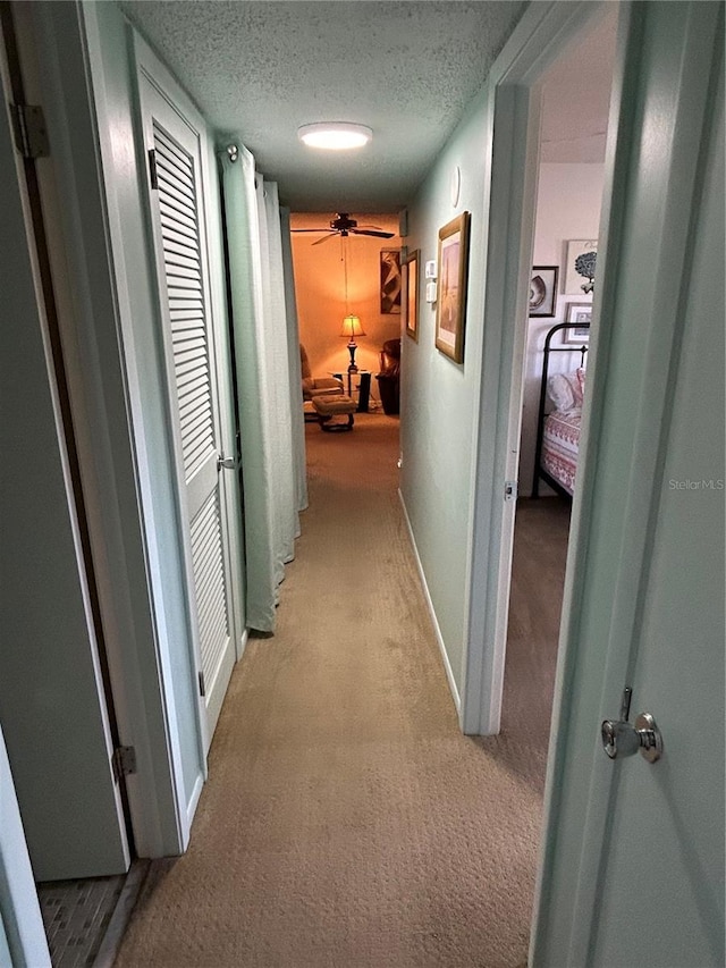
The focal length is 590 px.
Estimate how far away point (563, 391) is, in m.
4.348
